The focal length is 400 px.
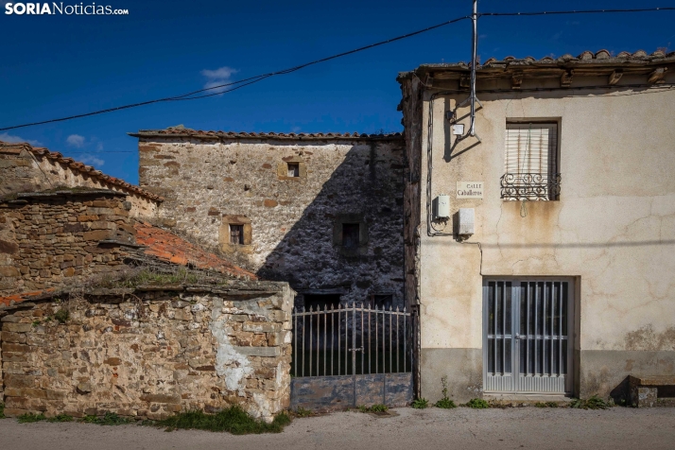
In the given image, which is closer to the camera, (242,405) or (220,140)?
(242,405)

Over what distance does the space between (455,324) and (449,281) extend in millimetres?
730

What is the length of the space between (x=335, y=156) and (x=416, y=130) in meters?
4.19

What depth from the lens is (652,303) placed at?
6.55 metres

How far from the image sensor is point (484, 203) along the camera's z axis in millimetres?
6715

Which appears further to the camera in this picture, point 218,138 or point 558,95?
point 218,138

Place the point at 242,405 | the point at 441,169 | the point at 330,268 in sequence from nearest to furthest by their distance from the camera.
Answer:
the point at 242,405
the point at 441,169
the point at 330,268

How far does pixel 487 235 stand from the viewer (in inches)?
263

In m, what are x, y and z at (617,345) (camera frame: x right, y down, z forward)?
(4.65, 2.00, 6.56)

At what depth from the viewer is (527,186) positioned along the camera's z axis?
6.78 metres

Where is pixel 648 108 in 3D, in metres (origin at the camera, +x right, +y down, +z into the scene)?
(5.21, -1.96, 6.65)

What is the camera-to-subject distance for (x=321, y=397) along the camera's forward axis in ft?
20.7

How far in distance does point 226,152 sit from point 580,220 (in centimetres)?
875

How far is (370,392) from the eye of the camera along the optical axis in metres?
6.47

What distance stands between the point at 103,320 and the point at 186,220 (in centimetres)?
547

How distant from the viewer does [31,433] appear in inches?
218

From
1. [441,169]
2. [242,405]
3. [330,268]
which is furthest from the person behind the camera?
[330,268]

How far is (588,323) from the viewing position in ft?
21.6

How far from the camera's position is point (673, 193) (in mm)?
6578

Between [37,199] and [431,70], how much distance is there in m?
7.56

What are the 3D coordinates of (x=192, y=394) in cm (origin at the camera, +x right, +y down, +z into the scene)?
(-214, 250, 584)

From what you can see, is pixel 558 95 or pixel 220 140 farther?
pixel 220 140

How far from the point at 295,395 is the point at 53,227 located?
5488 mm
